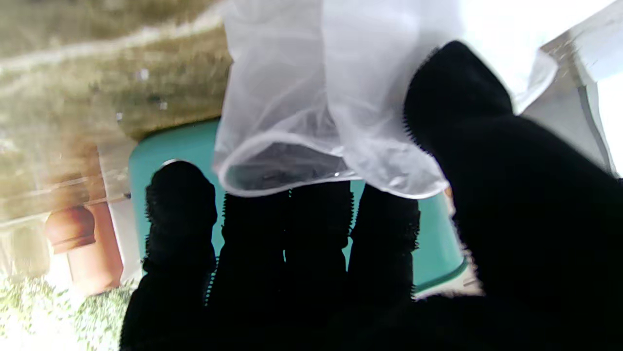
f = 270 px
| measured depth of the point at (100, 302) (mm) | 474 |
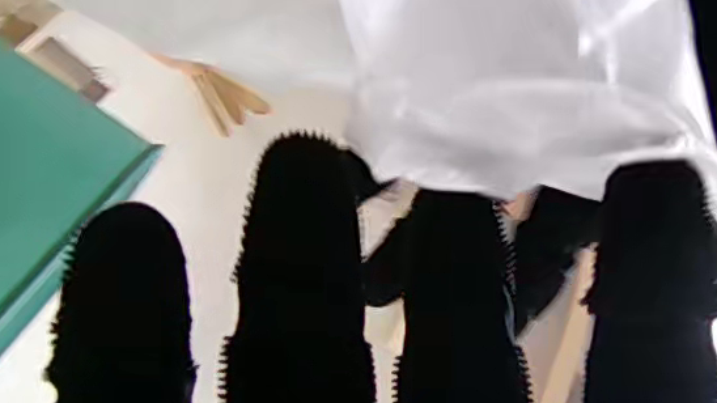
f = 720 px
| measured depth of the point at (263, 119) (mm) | 812 |
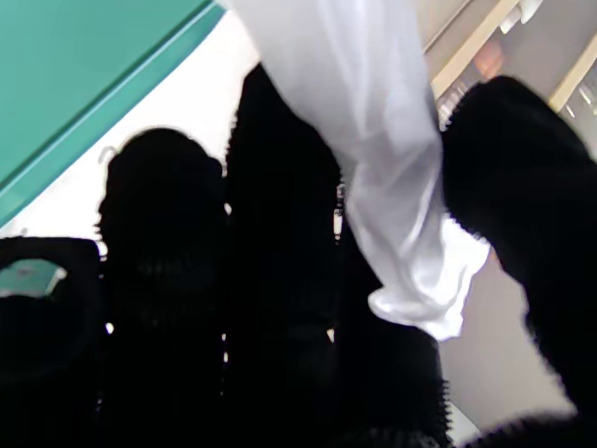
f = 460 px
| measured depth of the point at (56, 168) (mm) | 369 |
